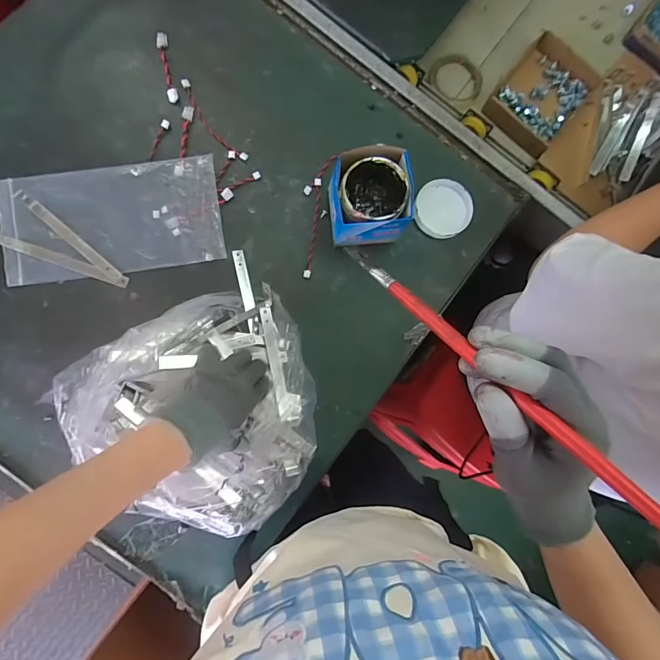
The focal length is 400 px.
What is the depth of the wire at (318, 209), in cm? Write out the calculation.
Endpoints: (332, 155), (303, 277)
Real size ≈ 18.5 cm
Size in pixels = √((332 - 303)² + (277 - 155)²) = 125 px
Depth = focal length · real size / size in pixels = 400 · 18.5 / 125 = 59.2 cm
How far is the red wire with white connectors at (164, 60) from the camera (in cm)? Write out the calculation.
Endpoints: (159, 31), (174, 104)
Real size ≈ 11.0 cm
Size in pixels = √((174 - 159)² + (104 - 31)²) = 75 px
Depth = focal length · real size / size in pixels = 400 · 11.0 / 75 = 58.7 cm
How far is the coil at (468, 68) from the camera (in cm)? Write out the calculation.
Endpoints: (427, 78), (483, 78)
Real size ≈ 9.9 cm
Size in pixels = 483 - 427 = 56 px
Depth = focal length · real size / size in pixels = 400 · 9.9 / 56 = 70.7 cm
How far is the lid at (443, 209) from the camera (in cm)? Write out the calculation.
Endpoints: (443, 178), (443, 239)
Real size ≈ 9.2 cm
Size in pixels = 239 - 178 = 61 px
Depth = focal length · real size / size in pixels = 400 · 9.2 / 61 = 60.3 cm
